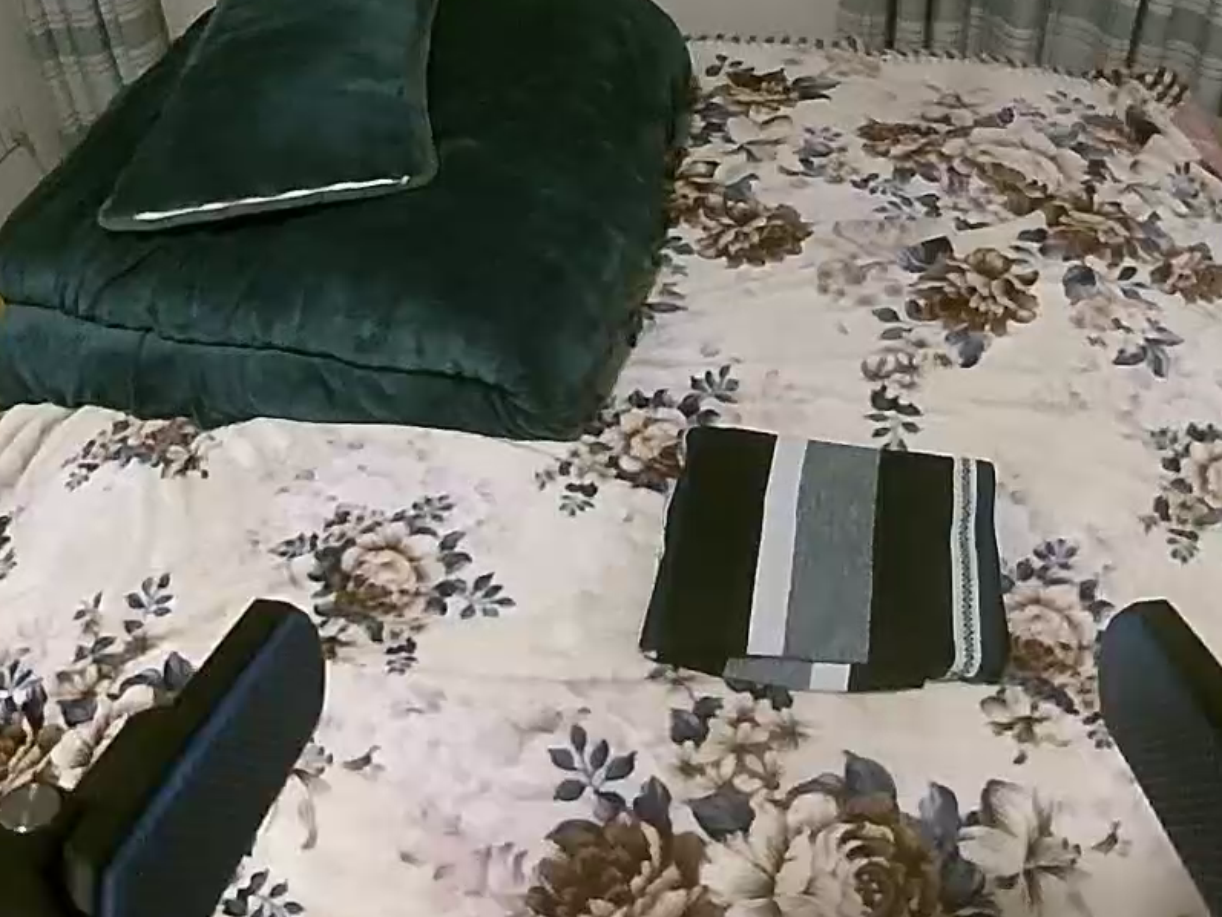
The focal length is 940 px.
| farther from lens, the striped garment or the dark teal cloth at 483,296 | The dark teal cloth. |
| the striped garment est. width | 279 millimeters. |
